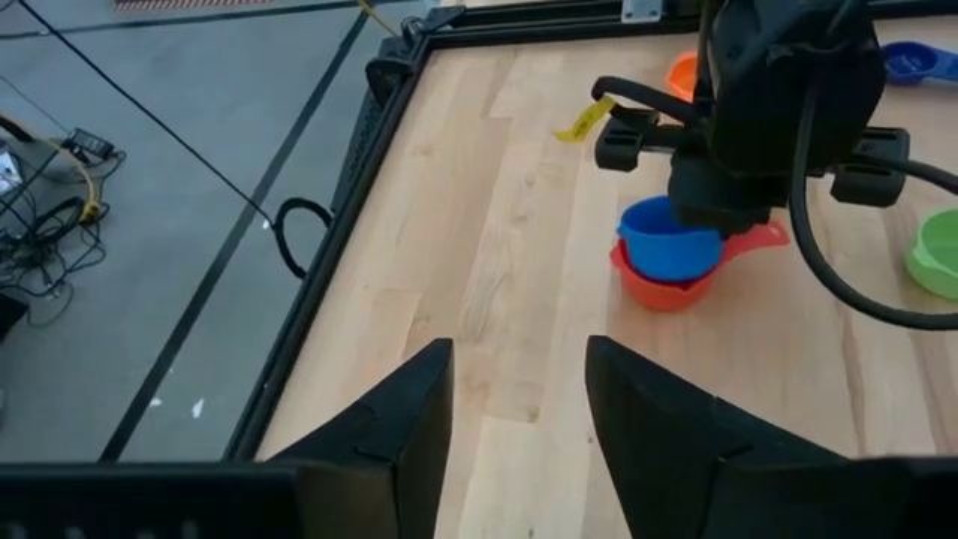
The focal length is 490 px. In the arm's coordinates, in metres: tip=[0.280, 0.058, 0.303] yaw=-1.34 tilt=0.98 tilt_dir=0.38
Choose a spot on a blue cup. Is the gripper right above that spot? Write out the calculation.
Blue cup: pixel (674, 249)
Spot straight below the gripper: (587, 537)
Gap right in the picture: about 0.092 m
Gap up in the picture: about 0.184 m
Picture right, in the arm's axes = (cos(yaw), sin(yaw)) = (cos(-1.34), sin(-1.34)) = (0.229, -0.973)
Picture up, in the arm's axes = (-sin(yaw), cos(yaw)) = (0.973, 0.229)
Move = gap right * picture right + gap up * picture up = 0.092 * (0.229, -0.973) + 0.184 * (0.973, 0.229) = (0.200, -0.047) m
New position = tip + move = (0.280, 0.058) + (0.200, -0.047) = (0.480, 0.011) m
Length of the move = sqrt(0.200^2 + (-0.047)^2) = 0.205 m
Lined up (within 0.02 m)? 0.205 >= 0.02, so no
